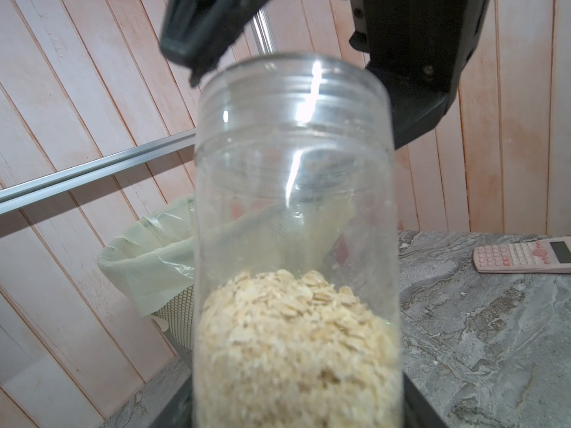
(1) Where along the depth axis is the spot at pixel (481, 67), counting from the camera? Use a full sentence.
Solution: The camera's distance to the spot at pixel (481, 67) comes out to 501 mm.
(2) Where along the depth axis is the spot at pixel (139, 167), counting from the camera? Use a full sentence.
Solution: The camera's distance to the spot at pixel (139, 167) comes out to 568 mm.
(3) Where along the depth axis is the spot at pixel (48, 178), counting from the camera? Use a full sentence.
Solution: The camera's distance to the spot at pixel (48, 178) comes out to 443 mm.
